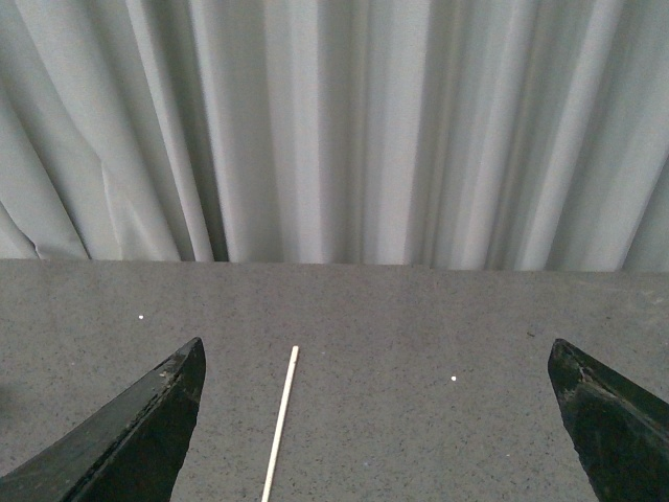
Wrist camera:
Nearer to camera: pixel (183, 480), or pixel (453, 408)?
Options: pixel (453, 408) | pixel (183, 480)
pixel (183, 480)
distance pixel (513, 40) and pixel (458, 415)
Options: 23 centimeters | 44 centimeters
44 centimeters
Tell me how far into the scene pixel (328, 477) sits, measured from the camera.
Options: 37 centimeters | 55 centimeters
37 centimeters
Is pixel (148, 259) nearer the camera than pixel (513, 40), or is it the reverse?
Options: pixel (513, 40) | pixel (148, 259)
pixel (513, 40)
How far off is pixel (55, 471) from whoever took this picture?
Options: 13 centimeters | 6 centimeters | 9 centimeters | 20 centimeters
6 centimeters
